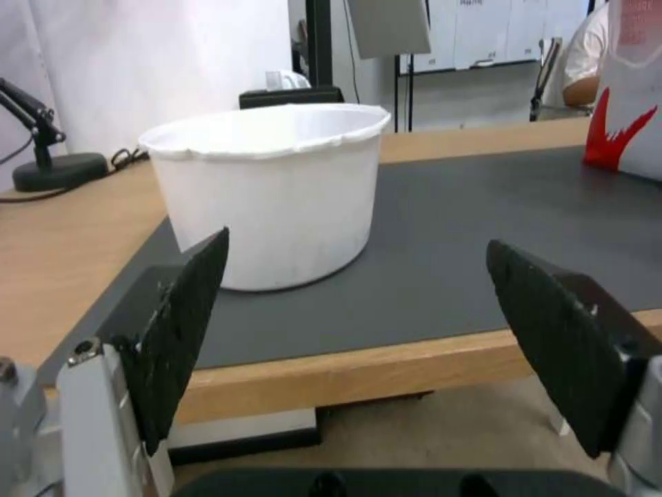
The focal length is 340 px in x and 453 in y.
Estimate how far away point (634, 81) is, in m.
0.419
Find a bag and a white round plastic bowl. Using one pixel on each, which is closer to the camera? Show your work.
Bag: at (624, 142), depth ~ 45.8 cm
White round plastic bowl: at (283, 174), depth ~ 24.7 cm
Comparison: 24.7 < 45.8
Closer: white round plastic bowl
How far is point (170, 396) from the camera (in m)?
0.090
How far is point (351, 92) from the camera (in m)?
3.030
